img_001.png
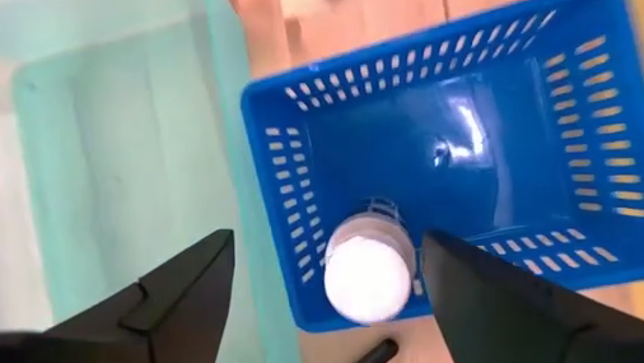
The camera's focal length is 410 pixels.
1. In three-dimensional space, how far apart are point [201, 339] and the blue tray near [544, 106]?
201 mm
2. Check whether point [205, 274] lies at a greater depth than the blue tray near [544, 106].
No
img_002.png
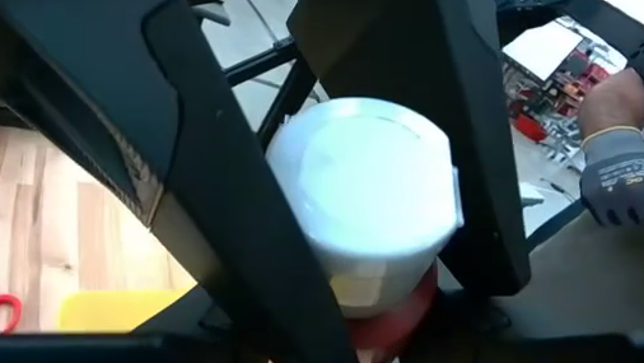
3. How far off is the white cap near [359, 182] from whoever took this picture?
59 mm
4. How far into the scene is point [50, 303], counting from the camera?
353 mm
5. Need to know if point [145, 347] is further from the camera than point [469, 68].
No
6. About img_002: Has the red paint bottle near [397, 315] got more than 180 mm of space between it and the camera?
No
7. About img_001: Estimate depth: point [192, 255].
85 mm
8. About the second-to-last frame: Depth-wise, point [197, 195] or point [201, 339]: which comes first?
Point [201, 339]
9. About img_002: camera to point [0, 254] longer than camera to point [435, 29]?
Yes
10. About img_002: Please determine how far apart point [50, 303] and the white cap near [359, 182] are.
401 mm
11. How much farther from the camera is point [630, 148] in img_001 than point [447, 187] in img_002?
106 mm
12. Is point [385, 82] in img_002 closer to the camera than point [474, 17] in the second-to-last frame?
Yes
